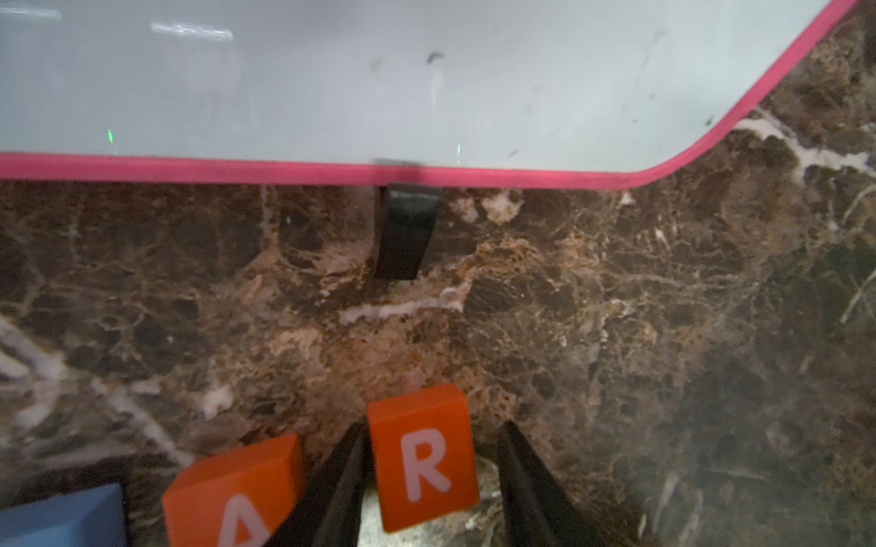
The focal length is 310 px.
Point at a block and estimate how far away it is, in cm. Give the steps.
Location: (421, 426)
Edge pixels: (375, 464), (473, 450)
Size in pixels = sqrt((473 - 375)^2 + (464 - 450)^2) = 99 px
Real size: about 2.9 cm
Depth = focal length * real size / size in pixels = 310 * 2.9 / 99 = 9.1 cm
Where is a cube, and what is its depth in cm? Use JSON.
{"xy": [80, 519], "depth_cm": 7.1}
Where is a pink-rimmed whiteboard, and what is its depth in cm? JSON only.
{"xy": [521, 94], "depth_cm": 7.4}
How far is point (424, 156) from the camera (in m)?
0.08
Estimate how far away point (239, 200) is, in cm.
9.5
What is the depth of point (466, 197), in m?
0.11
